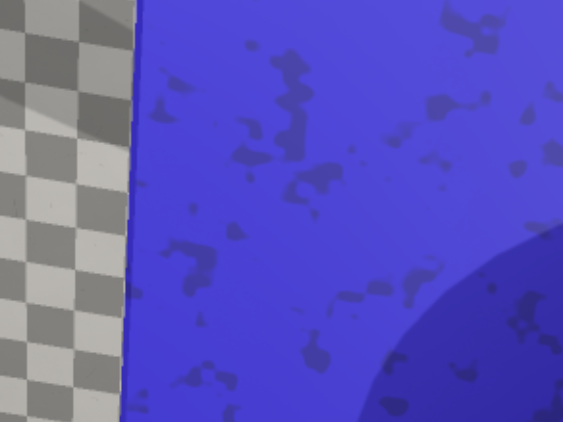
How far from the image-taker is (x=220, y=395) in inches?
10.89

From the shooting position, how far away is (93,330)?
1.207 m

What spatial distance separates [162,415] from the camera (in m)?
0.282

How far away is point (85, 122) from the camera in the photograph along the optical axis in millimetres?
1094

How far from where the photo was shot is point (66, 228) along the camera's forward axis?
1153mm

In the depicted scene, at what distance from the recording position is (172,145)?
24.7 centimetres

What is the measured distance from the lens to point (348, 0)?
0.737 feet

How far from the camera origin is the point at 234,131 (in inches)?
9.56
